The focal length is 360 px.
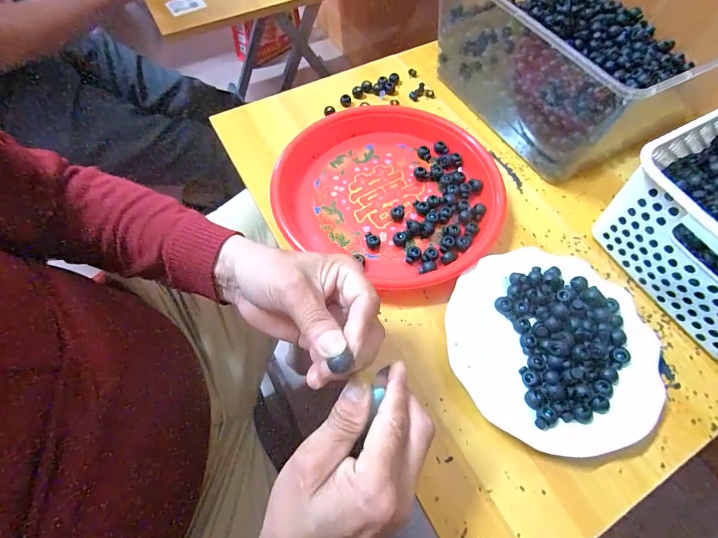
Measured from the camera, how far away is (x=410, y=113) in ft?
1.512

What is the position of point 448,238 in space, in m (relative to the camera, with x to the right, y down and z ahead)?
(0.096, -0.033, 0.389)

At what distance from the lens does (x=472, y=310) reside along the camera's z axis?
0.348m

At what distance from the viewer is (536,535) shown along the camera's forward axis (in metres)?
0.278

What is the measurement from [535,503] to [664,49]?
576mm

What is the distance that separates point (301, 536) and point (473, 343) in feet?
0.682

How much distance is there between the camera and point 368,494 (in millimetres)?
192

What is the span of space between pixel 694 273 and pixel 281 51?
1.375 meters

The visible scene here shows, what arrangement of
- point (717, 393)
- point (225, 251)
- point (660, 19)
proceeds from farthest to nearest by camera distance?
point (660, 19) > point (717, 393) > point (225, 251)

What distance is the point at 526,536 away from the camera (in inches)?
10.89

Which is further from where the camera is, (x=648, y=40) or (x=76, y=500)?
(x=648, y=40)

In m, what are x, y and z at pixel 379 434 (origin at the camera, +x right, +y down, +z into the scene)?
(0.012, 0.097, 0.213)

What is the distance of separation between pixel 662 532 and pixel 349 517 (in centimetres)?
87.2

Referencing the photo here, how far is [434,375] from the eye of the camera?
0.334 metres

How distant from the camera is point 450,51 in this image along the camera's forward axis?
0.520m

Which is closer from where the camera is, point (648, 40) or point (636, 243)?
point (636, 243)

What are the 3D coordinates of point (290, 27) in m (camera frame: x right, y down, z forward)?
(-0.231, -0.819, 1.225)

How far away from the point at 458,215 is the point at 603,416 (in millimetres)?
229

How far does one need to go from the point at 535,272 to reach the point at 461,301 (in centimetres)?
8.3

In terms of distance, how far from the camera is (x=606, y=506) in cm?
28.6

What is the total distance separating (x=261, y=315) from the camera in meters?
0.280

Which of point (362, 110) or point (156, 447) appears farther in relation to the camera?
point (362, 110)

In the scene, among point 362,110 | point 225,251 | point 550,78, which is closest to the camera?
point 225,251
